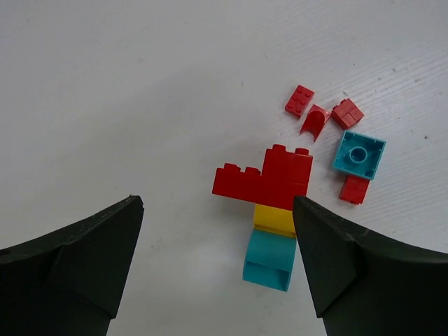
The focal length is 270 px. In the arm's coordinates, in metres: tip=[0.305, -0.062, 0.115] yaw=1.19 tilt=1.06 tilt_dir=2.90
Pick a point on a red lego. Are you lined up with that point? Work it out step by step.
Red lego: at (301, 98)
Spot straight below the gripper: (247, 206)
Offset right in the image: about 0.051 m
Offset up in the image: about 0.093 m
Image right, in the arm's axes = (cos(yaw), sin(yaw)) = (cos(1.19), sin(1.19)) = (0.372, 0.928)
Image up, in the arm's axes = (-sin(yaw), cos(yaw)) = (-0.928, 0.372)
Move = offset right * image right + offset up * image up = 0.051 * (0.372, 0.928) + 0.093 * (-0.928, 0.372) = (-0.067, 0.082) m
New position = tip + move = (0.305, -0.062) + (-0.067, 0.082) = (0.238, 0.020) m
Length of the move = sqrt((-0.067)^2 + 0.082^2) = 0.106 m
Lined up (within 0.02 m)? 0.106 >= 0.02, so no
